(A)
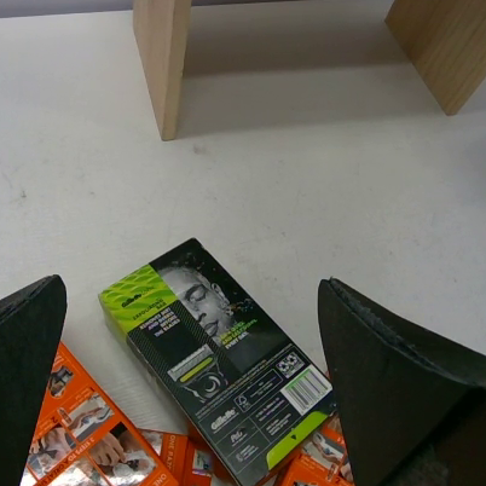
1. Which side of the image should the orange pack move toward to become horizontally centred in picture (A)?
right
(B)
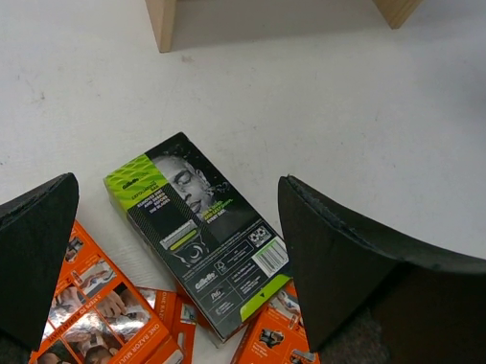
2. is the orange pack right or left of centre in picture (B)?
left
